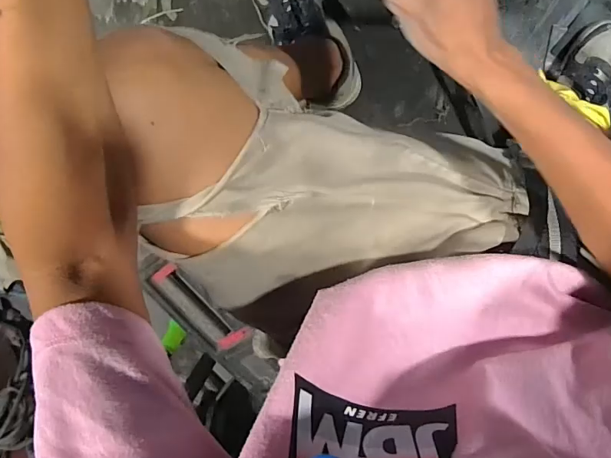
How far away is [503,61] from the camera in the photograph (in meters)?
0.28

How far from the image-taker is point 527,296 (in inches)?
13.12

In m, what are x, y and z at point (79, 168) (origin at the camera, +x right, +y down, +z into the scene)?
(-0.111, -0.026, 0.209)

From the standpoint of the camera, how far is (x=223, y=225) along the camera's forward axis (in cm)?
29.9

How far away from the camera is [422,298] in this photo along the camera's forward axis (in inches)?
12.35

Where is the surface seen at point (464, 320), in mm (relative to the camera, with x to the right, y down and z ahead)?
(112, 68, 322)

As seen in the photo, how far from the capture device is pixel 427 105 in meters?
0.68

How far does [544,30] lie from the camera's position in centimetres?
57.4

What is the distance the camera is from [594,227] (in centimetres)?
29.0

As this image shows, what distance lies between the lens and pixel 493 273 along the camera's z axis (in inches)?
13.17

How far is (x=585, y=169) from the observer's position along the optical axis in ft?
0.89

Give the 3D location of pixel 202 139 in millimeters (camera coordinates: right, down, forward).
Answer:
(-63, -51, 274)
